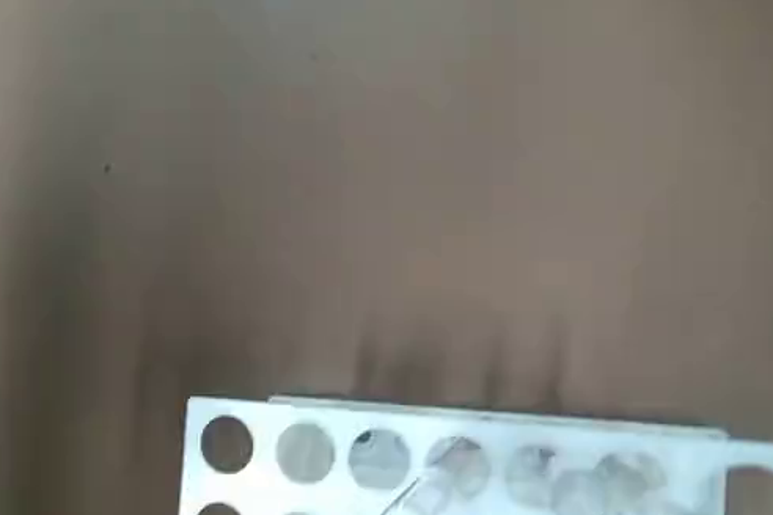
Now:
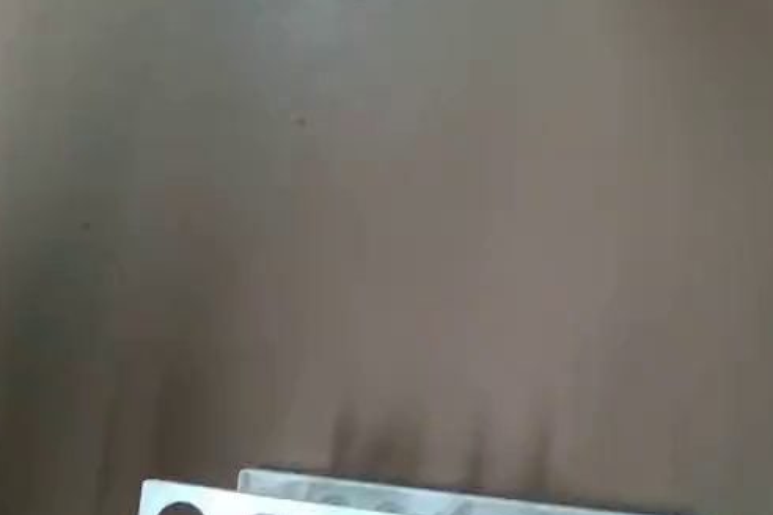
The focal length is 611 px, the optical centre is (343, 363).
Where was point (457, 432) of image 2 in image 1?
[475, 352]
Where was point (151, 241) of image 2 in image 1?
[172, 179]
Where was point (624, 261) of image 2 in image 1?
[634, 182]
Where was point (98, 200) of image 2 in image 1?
[116, 141]
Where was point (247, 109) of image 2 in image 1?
[260, 44]
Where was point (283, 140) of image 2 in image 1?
[298, 74]
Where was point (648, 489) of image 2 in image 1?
[656, 397]
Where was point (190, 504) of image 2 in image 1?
[234, 417]
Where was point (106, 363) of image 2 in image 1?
[134, 300]
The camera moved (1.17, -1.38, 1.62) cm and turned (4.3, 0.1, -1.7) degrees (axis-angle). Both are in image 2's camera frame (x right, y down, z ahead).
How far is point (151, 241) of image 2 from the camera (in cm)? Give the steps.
Same point in image 1: (172, 179)
Lens distortion: small
With the camera's turn undone = (172, 179) rotated by (-4.3, -0.1, 1.7) degrees = (179, 223)
Disparity in x = 179 - 151 = 28 px
Pixels from centre = 179 - 343 = -164 px
Depth = (focal length · move right - pixels from centre · move ahead) / disparity = (611 · 1.17 - (-164) · 1.62) / 28 = (714.87 - (-265.68)) / 28 = 980.55 / 28 = 35.0 cm
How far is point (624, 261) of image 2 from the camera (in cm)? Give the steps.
Same point in image 1: (634, 182)
Lens distortion: small
With the camera's turn undone = (634, 182) rotated by (-4.3, -0.1, 1.7) degrees = (632, 239)
Disparity in y = 239 - 261 = -22 px
Pixels from centre = 239 - 363 = -124 px
Depth = (focal length · move down - pixels from centre · move ahead) / disparity = (611 · (-1.38) - (-124) · 1.62) / (-22) = (-843.18 - (-200.88)) / (-22) = -642.3 / (-22) = 29.2 cm
